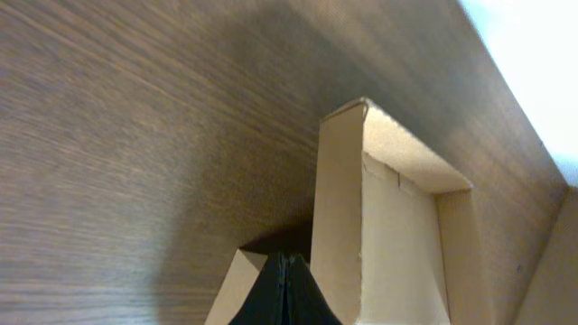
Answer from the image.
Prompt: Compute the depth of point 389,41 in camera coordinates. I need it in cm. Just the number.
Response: 29.3

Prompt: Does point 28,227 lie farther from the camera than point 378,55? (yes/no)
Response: no

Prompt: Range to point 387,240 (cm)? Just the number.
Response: 24.0

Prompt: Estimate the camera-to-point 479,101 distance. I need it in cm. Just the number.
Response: 41.2

